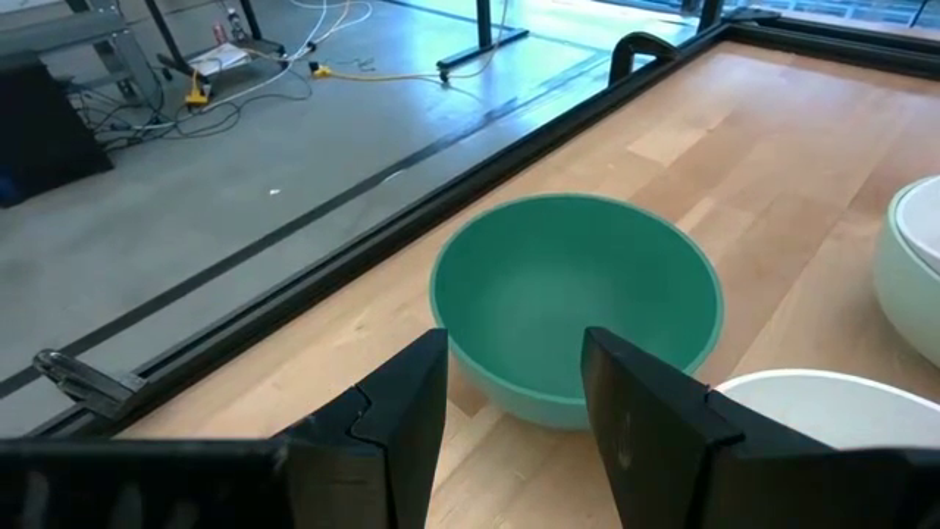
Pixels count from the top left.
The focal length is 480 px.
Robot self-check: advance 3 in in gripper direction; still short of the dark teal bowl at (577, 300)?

yes

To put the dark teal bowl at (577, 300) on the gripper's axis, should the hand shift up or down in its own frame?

down

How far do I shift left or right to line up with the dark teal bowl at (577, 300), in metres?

right 0.058

